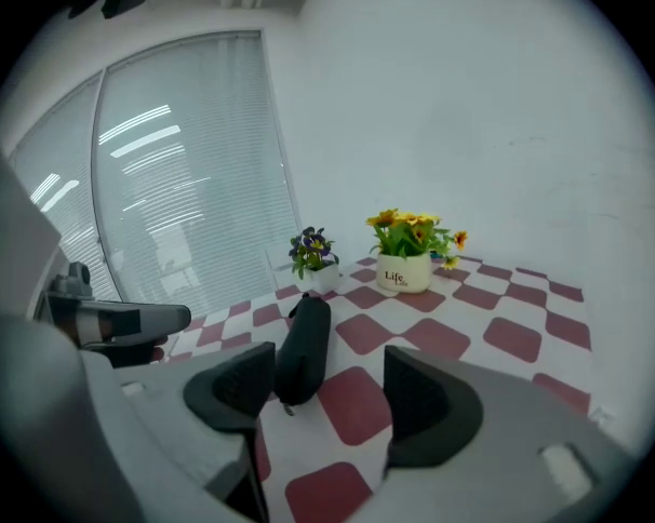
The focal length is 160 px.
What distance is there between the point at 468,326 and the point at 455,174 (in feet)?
1.371

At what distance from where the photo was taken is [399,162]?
1.672 feet

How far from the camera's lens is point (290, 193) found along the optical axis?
0.832 meters

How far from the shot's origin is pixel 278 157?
770mm

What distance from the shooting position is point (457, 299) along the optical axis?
0.809 ft

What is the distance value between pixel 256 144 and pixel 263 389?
0.987 m

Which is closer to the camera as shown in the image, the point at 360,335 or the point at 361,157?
the point at 360,335

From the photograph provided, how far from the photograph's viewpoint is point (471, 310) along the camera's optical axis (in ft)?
0.690

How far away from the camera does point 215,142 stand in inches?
24.27

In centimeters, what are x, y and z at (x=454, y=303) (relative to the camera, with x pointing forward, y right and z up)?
(24.2, 22.6, -7.3)

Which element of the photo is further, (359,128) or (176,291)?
(176,291)

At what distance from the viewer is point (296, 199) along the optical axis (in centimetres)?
84.0

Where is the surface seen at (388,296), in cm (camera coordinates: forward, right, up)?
(31.7, 12.5, -7.1)

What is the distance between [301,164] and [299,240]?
2.122 ft

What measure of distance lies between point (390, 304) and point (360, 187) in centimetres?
61.7

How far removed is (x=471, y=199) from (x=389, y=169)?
0.319 m

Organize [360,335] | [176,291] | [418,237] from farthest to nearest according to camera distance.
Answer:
[176,291] > [418,237] > [360,335]

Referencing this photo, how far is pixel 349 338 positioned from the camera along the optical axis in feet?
0.764

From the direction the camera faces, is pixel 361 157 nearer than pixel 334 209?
Yes

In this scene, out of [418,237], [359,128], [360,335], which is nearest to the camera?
[360,335]

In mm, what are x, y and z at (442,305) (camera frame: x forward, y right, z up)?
(247, 203, -76)

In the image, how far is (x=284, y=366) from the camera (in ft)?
0.444

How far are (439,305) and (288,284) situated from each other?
71.6cm
